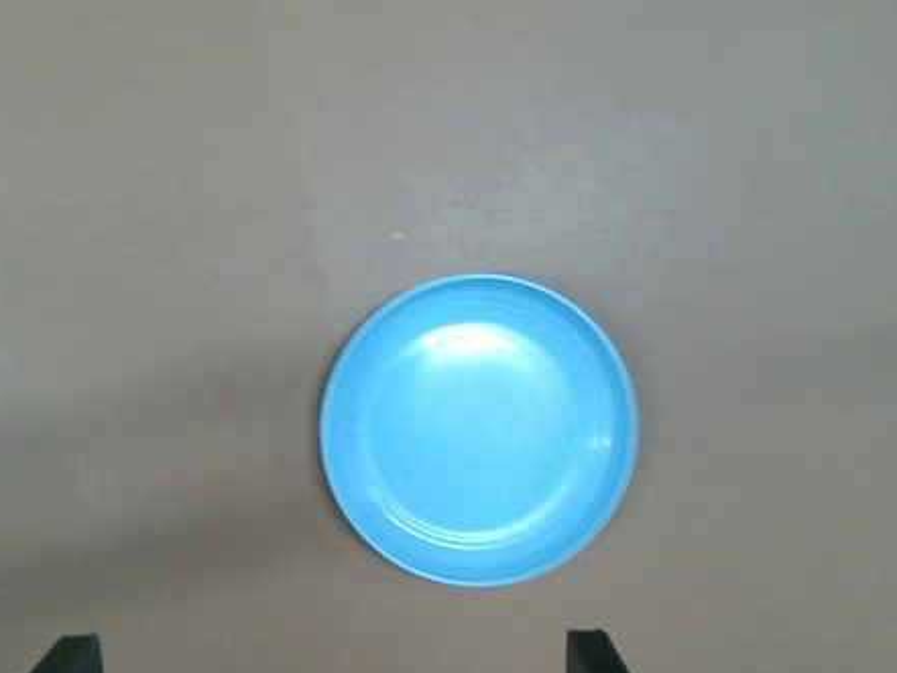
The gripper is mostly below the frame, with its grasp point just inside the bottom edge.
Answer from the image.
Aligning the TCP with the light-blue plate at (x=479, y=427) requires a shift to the right.
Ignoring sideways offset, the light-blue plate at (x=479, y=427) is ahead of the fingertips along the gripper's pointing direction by 343 millimeters.
